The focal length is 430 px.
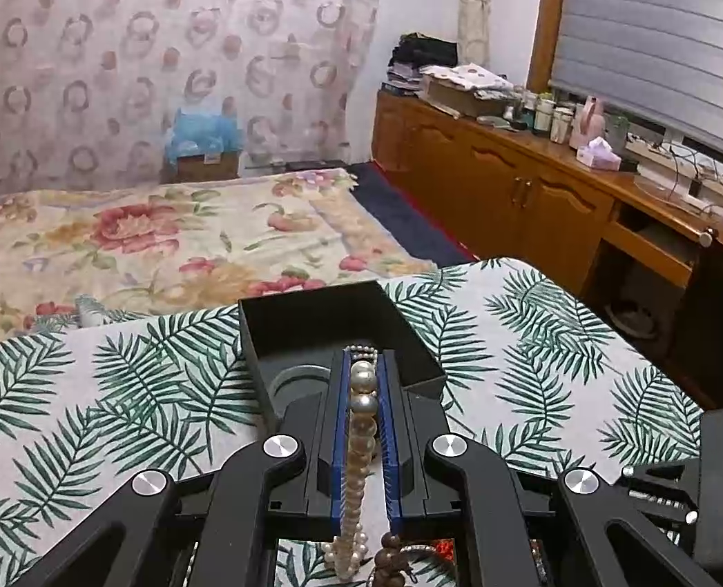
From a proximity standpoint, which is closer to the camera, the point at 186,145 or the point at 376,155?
the point at 186,145

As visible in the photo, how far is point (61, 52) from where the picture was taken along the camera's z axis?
133.4 centimetres

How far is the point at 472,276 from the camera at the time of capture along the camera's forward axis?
52.0 cm

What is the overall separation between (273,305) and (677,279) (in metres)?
1.234

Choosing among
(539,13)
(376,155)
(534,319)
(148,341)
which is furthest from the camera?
(376,155)

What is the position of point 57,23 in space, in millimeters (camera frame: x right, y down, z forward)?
(-1379, -1167, 1243)

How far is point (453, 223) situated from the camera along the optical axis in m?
1.928

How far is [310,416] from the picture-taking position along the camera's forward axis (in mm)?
94

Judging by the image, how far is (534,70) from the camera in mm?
1753

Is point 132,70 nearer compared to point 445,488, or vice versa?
point 445,488

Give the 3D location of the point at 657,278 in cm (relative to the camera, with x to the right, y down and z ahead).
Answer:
(115.1, -3.5, 136.5)

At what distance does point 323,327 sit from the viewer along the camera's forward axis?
385 millimetres

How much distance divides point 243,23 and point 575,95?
1.640 metres

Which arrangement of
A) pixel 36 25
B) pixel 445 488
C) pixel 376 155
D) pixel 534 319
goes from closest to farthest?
pixel 445 488 < pixel 534 319 < pixel 36 25 < pixel 376 155

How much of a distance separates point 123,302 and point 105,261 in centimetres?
20.2

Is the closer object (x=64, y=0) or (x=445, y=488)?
(x=445, y=488)

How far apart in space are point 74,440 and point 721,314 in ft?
3.422

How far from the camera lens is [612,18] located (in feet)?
4.398

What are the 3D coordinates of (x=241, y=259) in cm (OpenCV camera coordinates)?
(-29.7, -8.2, 102.0)

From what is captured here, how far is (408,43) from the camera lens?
2.000m

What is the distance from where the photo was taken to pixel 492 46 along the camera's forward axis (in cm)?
192.7

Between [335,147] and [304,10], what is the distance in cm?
78.9

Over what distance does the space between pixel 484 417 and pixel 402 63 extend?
7.223 feet
